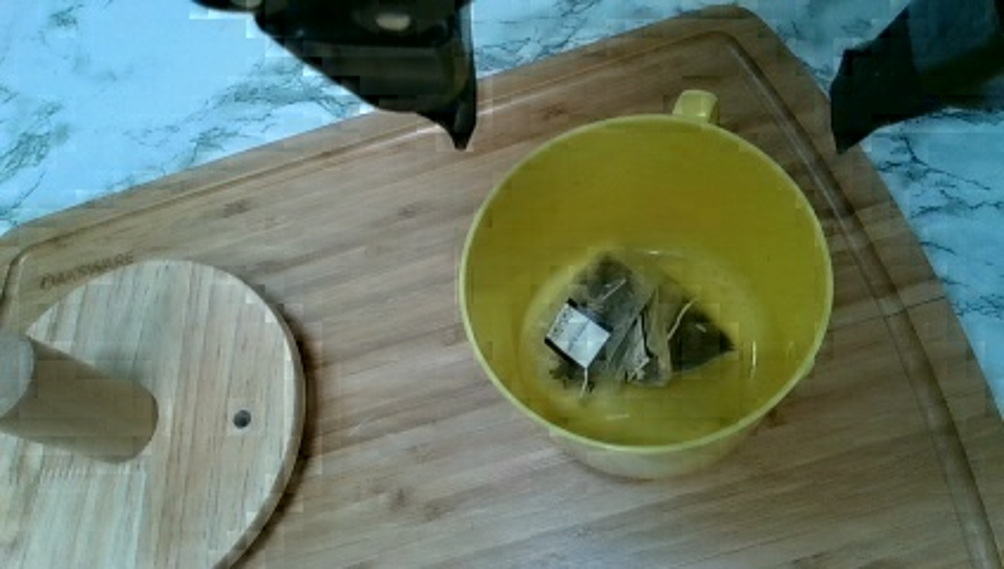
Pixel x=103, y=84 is 0 cm above the work surface.
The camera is 30 cm above the work surface.
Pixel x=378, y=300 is 2 cm above the work surface.
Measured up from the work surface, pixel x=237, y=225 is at 2 cm.
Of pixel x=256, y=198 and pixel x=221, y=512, pixel x=256, y=198 is lower.
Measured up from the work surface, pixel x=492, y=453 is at 2 cm.
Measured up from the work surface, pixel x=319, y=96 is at 0 cm.
